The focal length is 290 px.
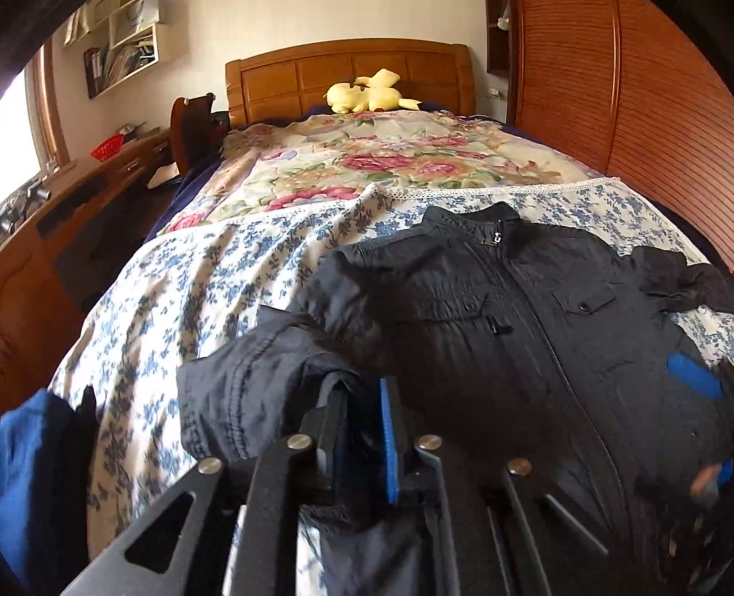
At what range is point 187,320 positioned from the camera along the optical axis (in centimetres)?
33.4

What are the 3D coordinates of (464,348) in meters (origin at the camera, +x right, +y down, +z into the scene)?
(0.103, 0.052, 0.292)

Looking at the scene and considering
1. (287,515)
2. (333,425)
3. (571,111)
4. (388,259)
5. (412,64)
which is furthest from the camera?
(412,64)

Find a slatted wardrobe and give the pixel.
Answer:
[633, 112]

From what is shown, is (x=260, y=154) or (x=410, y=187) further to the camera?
(x=260, y=154)

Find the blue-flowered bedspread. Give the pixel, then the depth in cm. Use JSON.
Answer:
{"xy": [189, 298], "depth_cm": 36.3}

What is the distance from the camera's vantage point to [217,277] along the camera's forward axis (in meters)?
0.411

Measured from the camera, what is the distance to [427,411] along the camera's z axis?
24.0cm

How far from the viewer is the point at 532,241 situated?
42.4 centimetres

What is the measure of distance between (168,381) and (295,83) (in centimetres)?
162.0

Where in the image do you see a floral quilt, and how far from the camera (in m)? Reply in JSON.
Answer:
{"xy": [371, 165], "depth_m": 0.792}

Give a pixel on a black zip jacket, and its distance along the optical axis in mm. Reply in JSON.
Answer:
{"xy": [528, 336], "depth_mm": 296}

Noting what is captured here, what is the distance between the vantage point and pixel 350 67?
1.250 m

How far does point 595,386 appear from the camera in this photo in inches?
8.98

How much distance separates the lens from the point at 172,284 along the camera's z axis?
1.351 ft

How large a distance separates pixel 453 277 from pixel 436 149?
74.4cm

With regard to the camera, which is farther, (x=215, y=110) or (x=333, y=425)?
(x=215, y=110)

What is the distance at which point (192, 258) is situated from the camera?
0.457 m

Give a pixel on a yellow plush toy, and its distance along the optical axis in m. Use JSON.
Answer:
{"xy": [366, 93], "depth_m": 1.227}

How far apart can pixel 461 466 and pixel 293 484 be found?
0.043m

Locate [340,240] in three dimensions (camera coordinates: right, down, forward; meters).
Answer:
(-0.042, -0.093, 0.463)

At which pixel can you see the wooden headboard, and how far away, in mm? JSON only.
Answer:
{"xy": [351, 69], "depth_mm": 1256}

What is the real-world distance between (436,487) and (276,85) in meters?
1.779
